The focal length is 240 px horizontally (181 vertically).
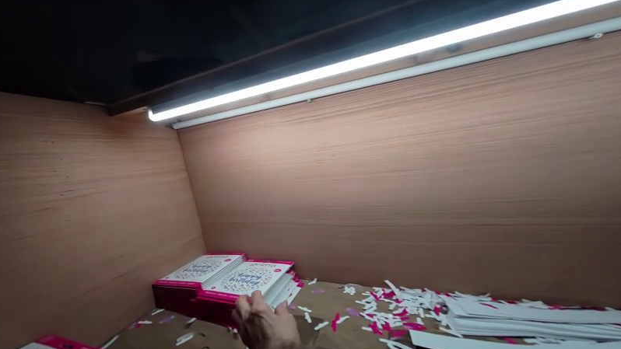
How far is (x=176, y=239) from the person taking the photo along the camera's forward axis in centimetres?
58.9

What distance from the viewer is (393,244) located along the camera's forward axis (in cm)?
51.9

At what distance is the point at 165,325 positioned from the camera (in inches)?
17.47

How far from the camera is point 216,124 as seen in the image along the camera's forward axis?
0.599 m

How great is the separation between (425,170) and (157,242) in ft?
2.018

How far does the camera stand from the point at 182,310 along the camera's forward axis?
0.477 m

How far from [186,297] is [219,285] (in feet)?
0.250

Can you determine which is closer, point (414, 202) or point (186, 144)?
point (414, 202)

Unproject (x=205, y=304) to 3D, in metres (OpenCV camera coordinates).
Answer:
(-0.213, 0.352, 0.451)

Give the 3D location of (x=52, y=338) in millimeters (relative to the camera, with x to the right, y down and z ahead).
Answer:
(-410, 350, 305)

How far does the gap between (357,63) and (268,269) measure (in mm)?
570

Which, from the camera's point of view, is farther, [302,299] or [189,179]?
[189,179]

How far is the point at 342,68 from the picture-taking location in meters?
0.359

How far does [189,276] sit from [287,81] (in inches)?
22.67

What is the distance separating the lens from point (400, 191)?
0.485 m

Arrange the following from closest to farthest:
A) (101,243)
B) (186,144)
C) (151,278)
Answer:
(101,243) → (151,278) → (186,144)

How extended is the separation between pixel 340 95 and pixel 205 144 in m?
0.368

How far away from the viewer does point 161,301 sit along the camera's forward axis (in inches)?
19.61

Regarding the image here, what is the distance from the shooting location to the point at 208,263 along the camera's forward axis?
583 mm

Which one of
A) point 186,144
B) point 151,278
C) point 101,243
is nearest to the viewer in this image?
point 101,243

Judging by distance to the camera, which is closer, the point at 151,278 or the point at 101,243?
the point at 101,243

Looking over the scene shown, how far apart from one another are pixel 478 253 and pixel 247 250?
504 millimetres

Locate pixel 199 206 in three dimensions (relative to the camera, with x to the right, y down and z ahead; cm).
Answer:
(-32.3, 12.4, 66.2)
